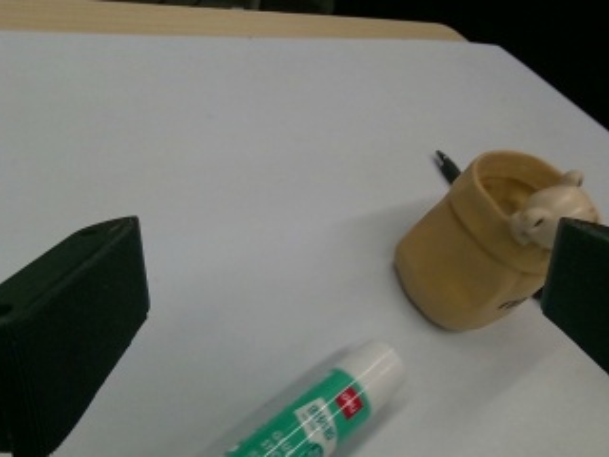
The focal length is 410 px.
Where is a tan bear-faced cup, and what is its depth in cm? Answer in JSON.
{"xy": [472, 252], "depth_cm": 19.8}
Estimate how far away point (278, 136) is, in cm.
30.2
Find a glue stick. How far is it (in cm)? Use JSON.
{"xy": [322, 417], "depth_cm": 15.8}
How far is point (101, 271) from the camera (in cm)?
7.4
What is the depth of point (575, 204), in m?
0.164
